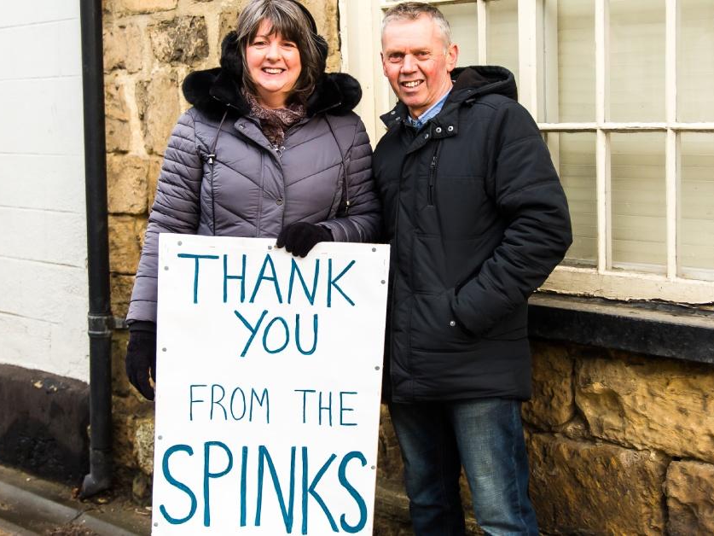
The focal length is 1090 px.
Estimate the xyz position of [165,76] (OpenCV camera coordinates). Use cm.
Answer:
(-79, -79, 449)

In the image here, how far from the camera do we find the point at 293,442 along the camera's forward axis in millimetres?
3138

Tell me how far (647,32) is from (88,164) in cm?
245

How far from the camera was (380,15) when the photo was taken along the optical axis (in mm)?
3913

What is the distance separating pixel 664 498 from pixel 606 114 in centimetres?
120

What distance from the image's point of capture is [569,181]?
3.60m

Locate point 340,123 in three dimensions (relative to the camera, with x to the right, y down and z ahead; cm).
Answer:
(-5, -44, 331)

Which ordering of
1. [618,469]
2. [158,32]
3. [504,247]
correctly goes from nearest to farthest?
1. [504,247]
2. [618,469]
3. [158,32]

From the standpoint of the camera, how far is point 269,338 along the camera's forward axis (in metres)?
3.13

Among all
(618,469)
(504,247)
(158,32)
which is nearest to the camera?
(504,247)

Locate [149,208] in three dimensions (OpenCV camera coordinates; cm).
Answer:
(-88, -25, 463)

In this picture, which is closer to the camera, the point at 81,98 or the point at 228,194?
the point at 228,194

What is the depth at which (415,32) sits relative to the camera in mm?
2977

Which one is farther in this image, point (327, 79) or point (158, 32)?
point (158, 32)

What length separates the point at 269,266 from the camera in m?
3.10

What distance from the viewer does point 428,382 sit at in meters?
2.99

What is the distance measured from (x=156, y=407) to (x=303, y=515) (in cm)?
53

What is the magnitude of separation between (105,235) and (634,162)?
2359mm

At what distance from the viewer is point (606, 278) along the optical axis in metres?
3.48

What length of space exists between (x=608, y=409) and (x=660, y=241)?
549 mm

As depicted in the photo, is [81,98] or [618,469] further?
[81,98]

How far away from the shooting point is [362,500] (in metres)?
3.10

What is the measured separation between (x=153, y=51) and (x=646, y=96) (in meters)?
2.12
